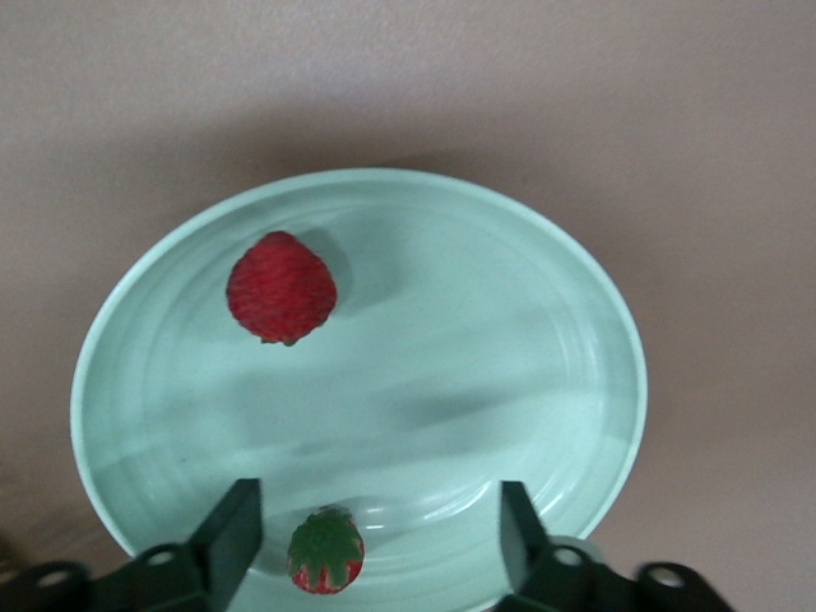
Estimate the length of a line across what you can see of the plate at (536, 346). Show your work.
Physical span ≈ 18.9 cm
Opposite edges: (73, 390), (647, 390)
Span in the image = 647 - 73 = 574 px
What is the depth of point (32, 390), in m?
0.178
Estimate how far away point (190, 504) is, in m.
0.190
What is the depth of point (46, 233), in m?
0.157
